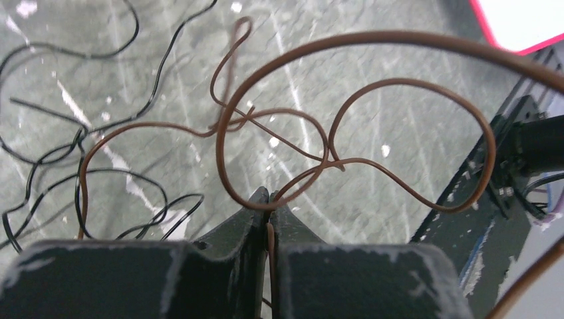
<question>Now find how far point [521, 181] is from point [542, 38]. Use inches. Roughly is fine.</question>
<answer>6</answer>
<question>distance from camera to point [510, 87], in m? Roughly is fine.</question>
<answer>0.39</answer>
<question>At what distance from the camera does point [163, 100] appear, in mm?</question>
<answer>160</answer>
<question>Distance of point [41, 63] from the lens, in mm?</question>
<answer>135</answer>
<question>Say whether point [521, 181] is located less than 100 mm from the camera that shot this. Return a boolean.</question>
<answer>false</answer>
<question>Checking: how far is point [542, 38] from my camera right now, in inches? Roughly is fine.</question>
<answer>11</answer>
